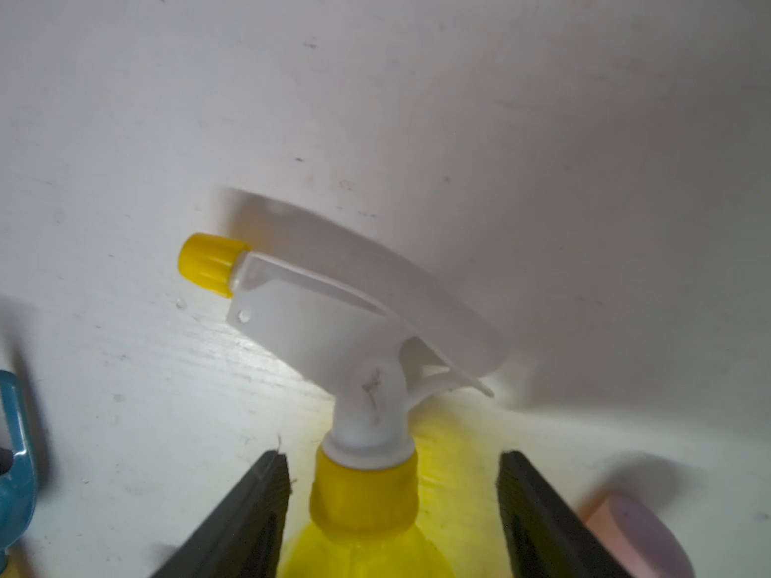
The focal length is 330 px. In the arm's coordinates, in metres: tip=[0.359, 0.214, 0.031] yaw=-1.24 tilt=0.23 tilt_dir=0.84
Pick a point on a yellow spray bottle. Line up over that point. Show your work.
Yellow spray bottle: pixel (358, 505)
Where the gripper would land: (396, 467)
Error right in the picture: about -0.009 m
Error up in the picture: about -0.001 m
Picture right, in the arm's axes = (cos(yaw), sin(yaw)) = (cos(-1.24), sin(-1.24)) = (0.325, -0.946)
Picture up, in the arm's axes = (-sin(yaw), cos(yaw)) = (0.946, 0.325)
Move = error right * picture right + error up * picture up = -0.009 * (0.325, -0.946) + (-0.001) * (0.946, 0.325) = (-0.004, 0.008) m
Target = tip + move = (0.359, 0.214) + (-0.004, 0.008) = (0.355, 0.222) m
Distance to move = sqrt((-0.004)^2 + 0.008^2) = 0.009 m
Lined up before moving (within 0.02 m)? 0.009 < 0.02, so yes
